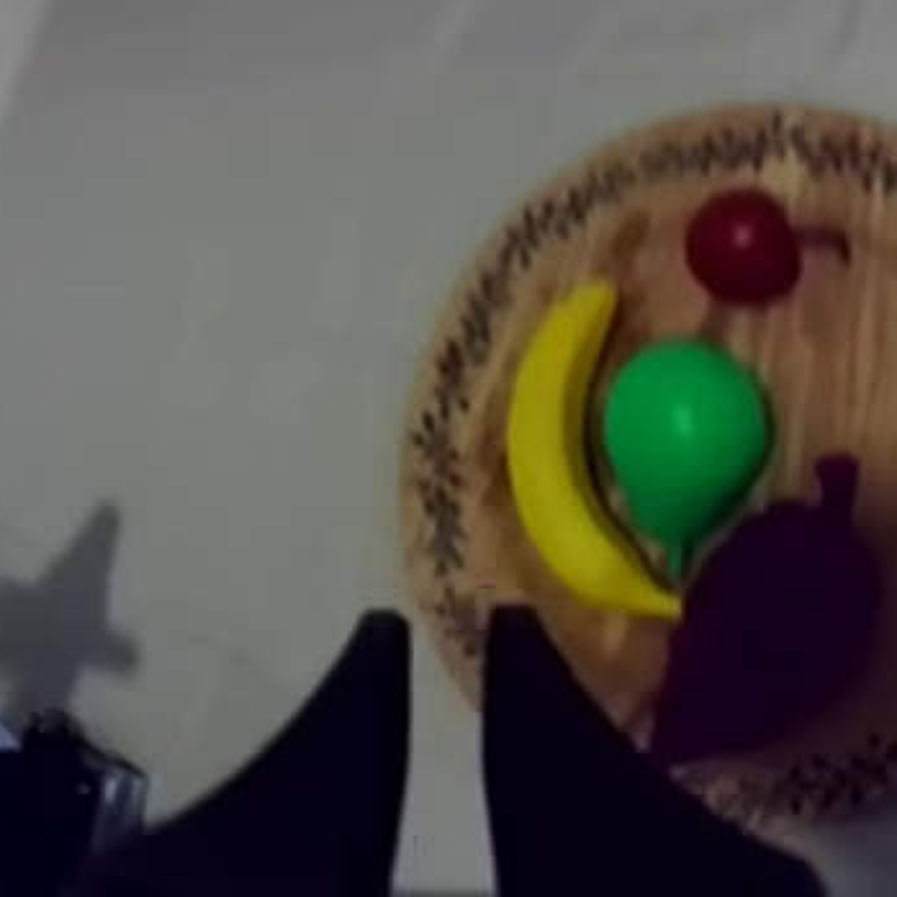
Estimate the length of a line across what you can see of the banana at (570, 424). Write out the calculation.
Actual span: about 13.0 cm
Endpoints: (548, 314), (609, 608)
Apparent span = sqrt((609 - 548)^2 + (608 - 314)^2) = 300 px
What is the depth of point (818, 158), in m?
0.416
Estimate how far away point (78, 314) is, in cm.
66.8
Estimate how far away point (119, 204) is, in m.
0.677
